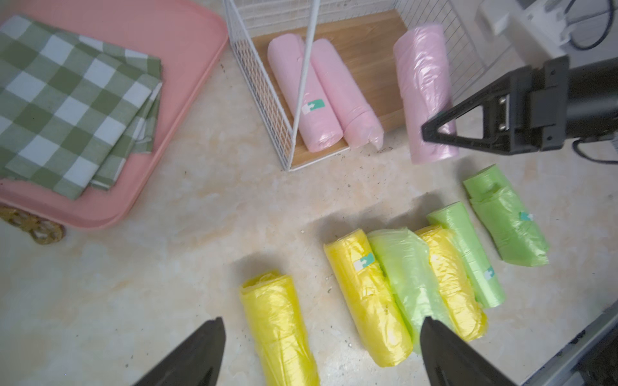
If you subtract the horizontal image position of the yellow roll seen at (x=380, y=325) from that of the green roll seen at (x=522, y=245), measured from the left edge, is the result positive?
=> yes
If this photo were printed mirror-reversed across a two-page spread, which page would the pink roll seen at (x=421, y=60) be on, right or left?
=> left
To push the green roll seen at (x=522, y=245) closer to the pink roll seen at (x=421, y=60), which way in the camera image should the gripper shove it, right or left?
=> left
